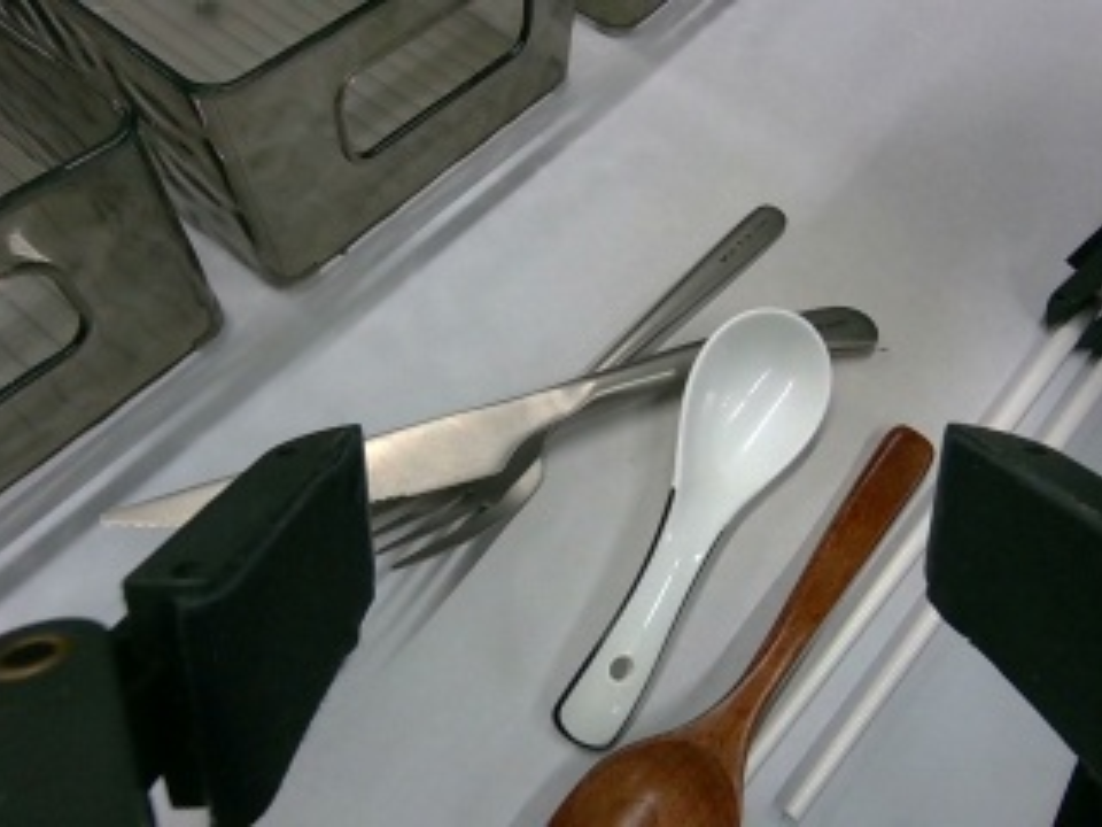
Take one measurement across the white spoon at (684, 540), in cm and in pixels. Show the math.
Actual size ≈ 13.4 cm
Edge pixels: (583, 743), (795, 318)
Size in the image = √((795 - 583)² + (743 - 318)²) = 475 px
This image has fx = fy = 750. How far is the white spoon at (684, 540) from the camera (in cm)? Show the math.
Distance = focal length · actual size / size in the image = 750 · 13.4 / 475 = 21.2 cm
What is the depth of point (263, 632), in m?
0.072
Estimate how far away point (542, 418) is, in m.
0.214
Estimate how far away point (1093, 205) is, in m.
0.302
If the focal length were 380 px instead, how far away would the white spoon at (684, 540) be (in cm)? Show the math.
Distance = focal length · actual size / size in the image = 380 · 13.4 / 475 = 10.7 cm
